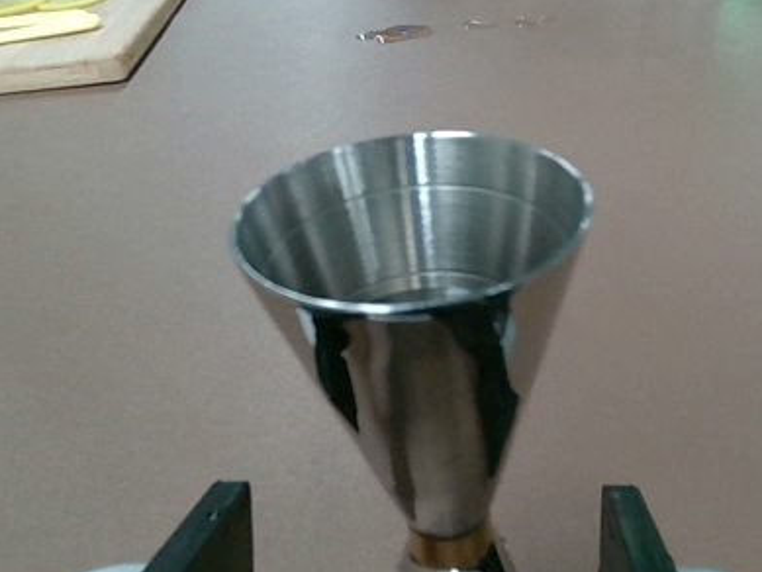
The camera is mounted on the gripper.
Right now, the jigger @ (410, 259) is 7.3 centimeters from the gripper tips.
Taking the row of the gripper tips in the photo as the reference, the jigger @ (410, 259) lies above it.
